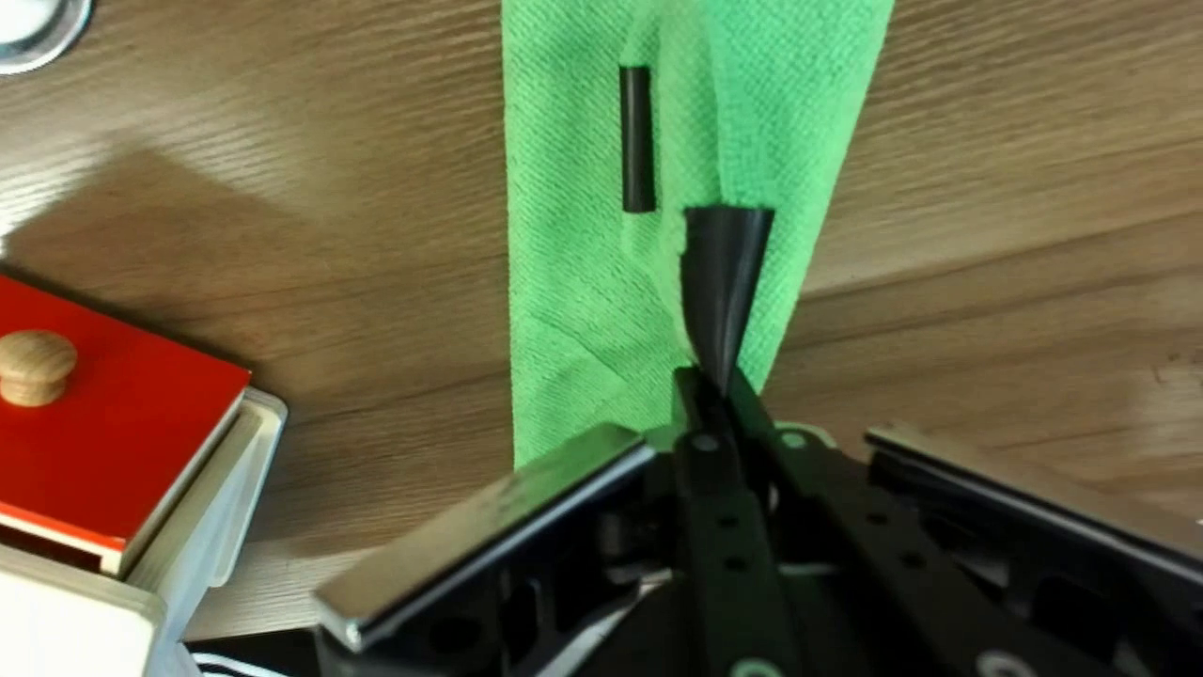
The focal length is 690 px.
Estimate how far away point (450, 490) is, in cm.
34.3
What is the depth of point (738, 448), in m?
0.13
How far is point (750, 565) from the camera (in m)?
0.09
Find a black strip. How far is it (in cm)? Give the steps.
Position in the image: (725, 264)
Opposite edges: (695, 354), (730, 206)
Apparent size = sqrt((730 - 695)^2 + (354 - 206)^2) = 152 px
Real size: about 3.4 cm
Depth = focal length * real size / apparent size = 690 * 3.4 / 152 = 15.4 cm
